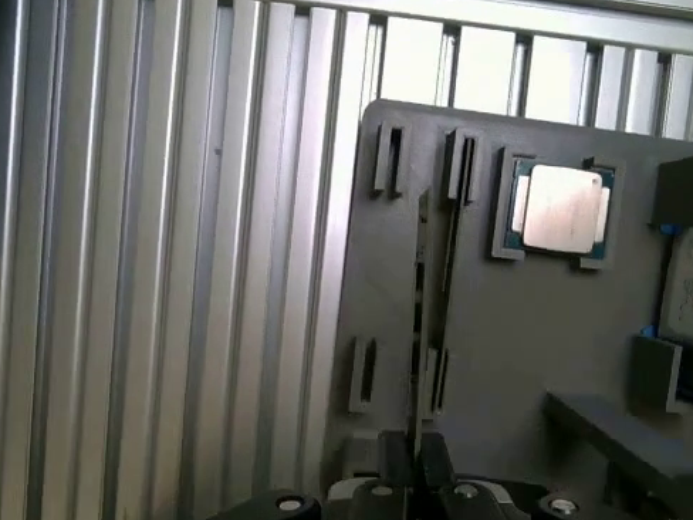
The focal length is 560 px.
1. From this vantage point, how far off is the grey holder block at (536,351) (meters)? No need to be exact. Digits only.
0.29
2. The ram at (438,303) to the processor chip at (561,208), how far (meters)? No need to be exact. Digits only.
0.08
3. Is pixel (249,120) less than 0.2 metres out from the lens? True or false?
False.
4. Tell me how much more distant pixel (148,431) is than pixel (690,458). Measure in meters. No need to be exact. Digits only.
0.11
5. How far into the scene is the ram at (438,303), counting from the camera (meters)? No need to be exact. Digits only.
0.29
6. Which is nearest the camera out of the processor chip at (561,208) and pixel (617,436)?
pixel (617,436)
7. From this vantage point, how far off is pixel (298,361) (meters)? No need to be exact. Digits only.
0.30
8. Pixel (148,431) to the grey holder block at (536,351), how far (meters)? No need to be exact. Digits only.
0.21
